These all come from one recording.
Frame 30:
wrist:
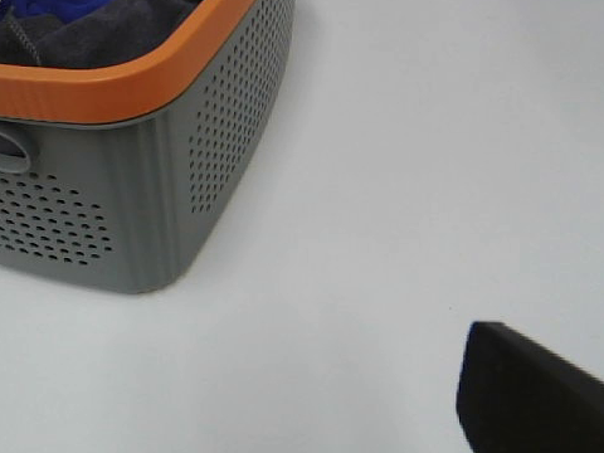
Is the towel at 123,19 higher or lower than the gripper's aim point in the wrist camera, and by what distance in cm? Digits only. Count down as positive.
-3.4
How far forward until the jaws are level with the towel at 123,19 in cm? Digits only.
42.7
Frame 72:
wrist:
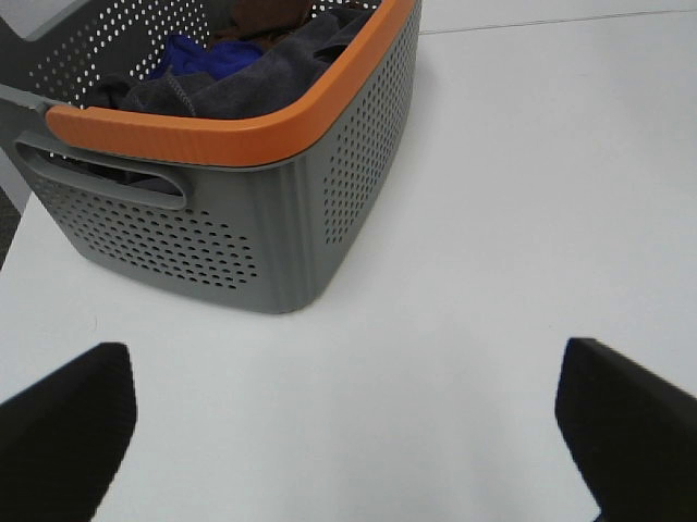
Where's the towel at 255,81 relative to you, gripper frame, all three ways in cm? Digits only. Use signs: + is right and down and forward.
-7.9, -3.0, 42.2
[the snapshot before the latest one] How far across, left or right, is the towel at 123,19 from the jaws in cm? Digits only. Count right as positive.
-6.8
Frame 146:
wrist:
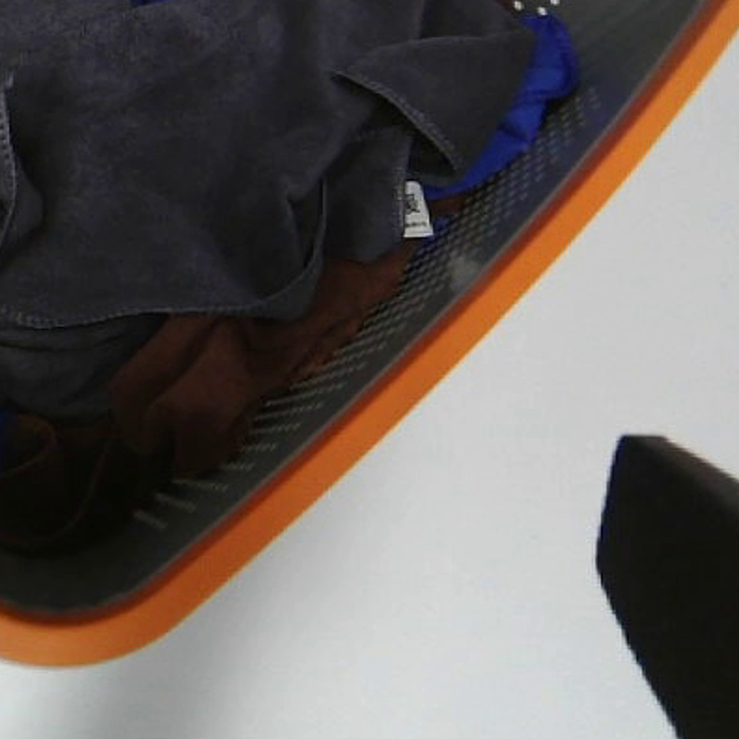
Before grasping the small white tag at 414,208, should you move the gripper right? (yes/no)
yes
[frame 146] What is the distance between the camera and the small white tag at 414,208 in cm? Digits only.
40.4
